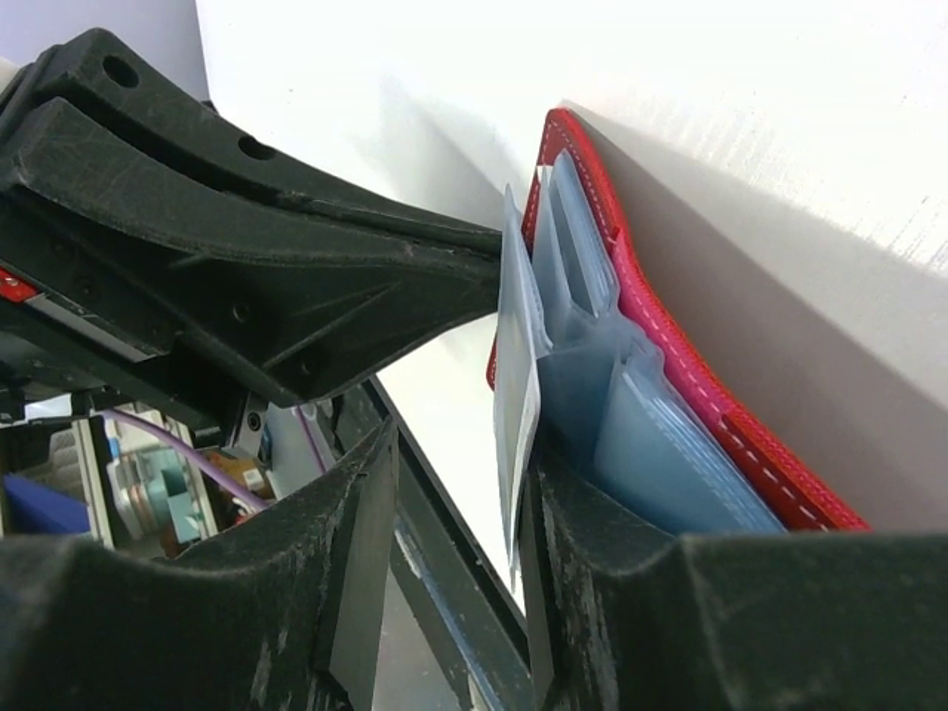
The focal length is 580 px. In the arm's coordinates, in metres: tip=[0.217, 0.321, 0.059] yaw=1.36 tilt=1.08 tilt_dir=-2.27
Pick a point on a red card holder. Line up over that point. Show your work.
Red card holder: pixel (791, 489)
Going straight down, the gripper lands at: (589, 389)
Gap right in the image ≈ 0.079 m
Gap up in the image ≈ 0.030 m (measured in the arm's xy plane; from this camera angle, the point appears below the landing spot)
Image right, in the arm's axes = (cos(yaw), sin(yaw)) = (cos(1.36), sin(1.36)) = (0.209, 0.978)
Image up, in the arm's axes = (-sin(yaw), cos(yaw)) = (-0.978, 0.209)
Move = gap right × image right + gap up × image up = 0.079 × (0.209, 0.978) + 0.030 × (-0.978, 0.209) = (-0.013, 0.084) m
Goal = tip + move = (0.217, 0.321) + (-0.013, 0.084) = (0.204, 0.405) m
Distance to move = √((-0.013)² + 0.084²) = 0.085 m
Already lined up (within 0.02 m)? 0.085 ≥ 0.02, so no
